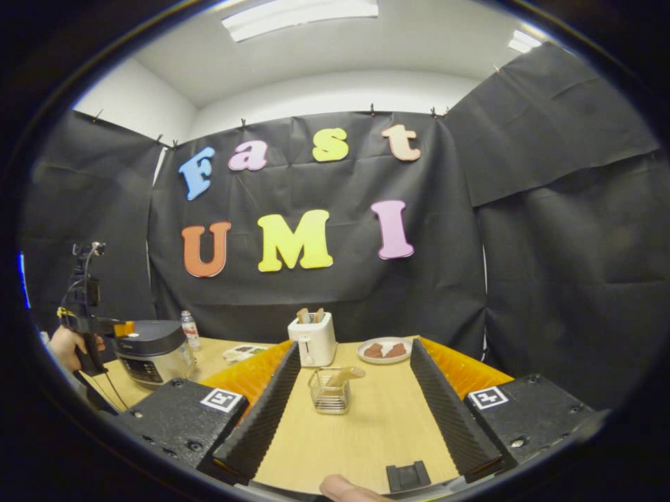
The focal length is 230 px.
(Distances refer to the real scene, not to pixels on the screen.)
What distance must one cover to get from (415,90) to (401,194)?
1.102 m

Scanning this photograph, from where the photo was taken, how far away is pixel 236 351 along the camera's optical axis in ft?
2.405

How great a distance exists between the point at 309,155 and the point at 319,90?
72.1 centimetres

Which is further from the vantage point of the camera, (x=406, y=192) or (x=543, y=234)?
(x=406, y=192)

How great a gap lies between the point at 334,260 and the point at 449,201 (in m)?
0.663

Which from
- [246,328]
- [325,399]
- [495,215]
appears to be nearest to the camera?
[325,399]

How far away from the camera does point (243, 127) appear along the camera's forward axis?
3.684ft

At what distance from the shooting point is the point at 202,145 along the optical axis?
1.098 meters

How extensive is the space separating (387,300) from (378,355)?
370mm

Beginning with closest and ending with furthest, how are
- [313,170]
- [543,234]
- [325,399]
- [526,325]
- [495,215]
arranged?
1. [325,399]
2. [543,234]
3. [526,325]
4. [495,215]
5. [313,170]

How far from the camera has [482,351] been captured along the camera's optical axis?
35.54 inches

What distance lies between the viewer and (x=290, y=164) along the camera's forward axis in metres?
1.096

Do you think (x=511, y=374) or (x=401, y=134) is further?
(x=401, y=134)

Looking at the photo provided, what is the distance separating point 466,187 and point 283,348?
121.5 centimetres

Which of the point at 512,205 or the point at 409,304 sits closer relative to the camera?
the point at 512,205

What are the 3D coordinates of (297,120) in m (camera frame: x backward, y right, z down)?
(-1.125, -0.237, -0.880)

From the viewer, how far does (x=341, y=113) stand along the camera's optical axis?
1.130 metres

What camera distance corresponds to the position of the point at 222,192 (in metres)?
1.070

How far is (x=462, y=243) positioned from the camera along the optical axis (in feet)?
3.190

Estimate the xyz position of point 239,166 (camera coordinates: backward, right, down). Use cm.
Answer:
(-108.7, -53.6, -52.5)

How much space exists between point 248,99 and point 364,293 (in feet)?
5.722

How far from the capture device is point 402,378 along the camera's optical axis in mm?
497

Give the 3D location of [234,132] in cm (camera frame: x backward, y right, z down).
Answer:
(-111.9, -64.1, -83.3)
